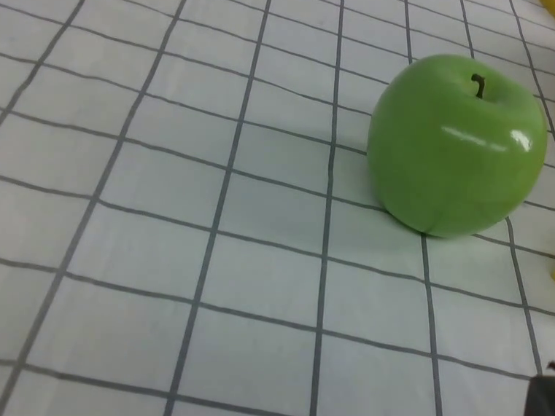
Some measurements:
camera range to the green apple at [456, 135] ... 26.5 centimeters.
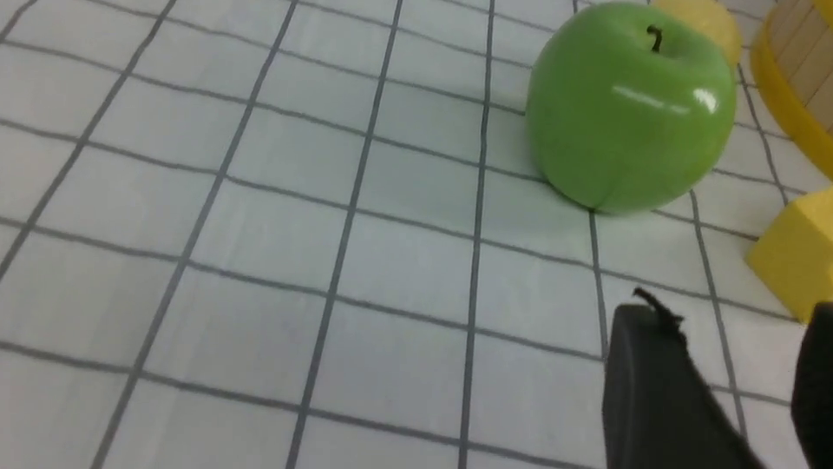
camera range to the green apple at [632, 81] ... 27.5 centimeters.
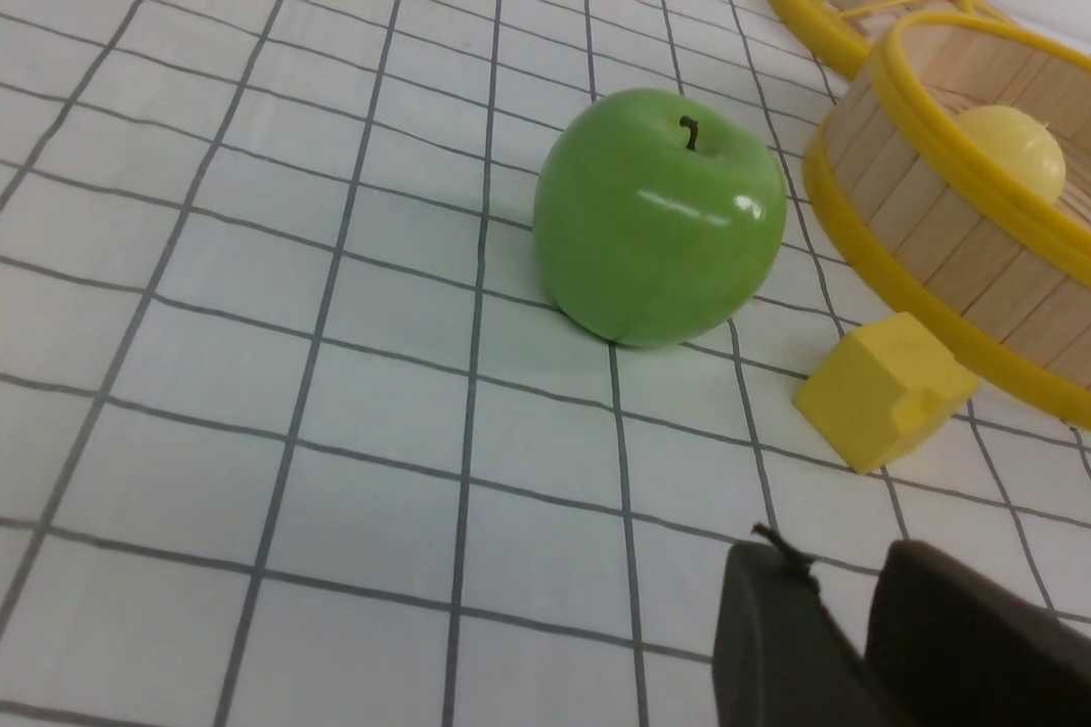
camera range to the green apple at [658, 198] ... 26.4 centimeters.
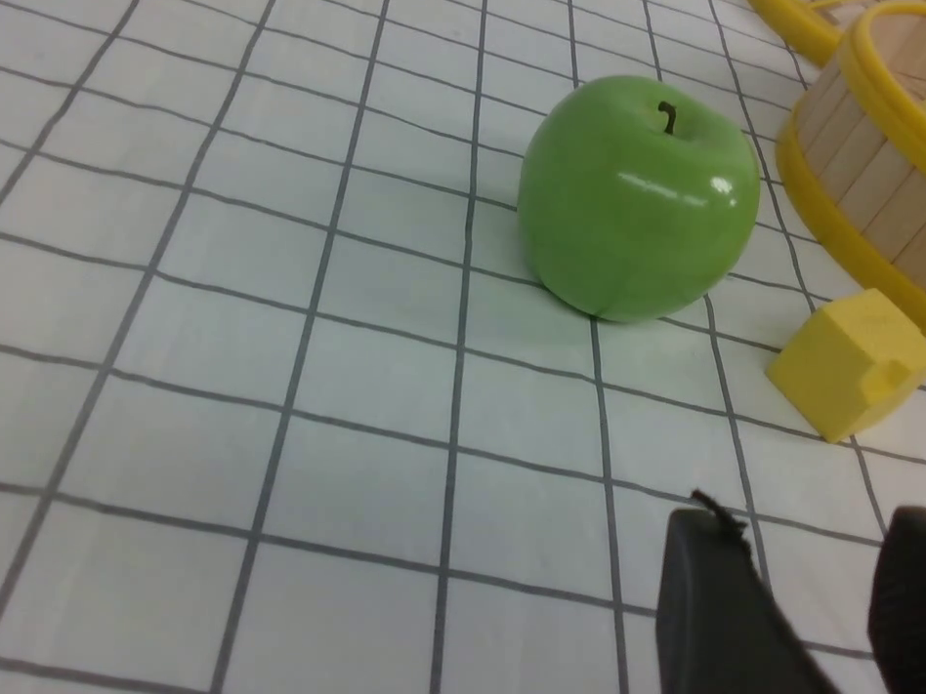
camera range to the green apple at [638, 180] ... 26.3 centimeters.
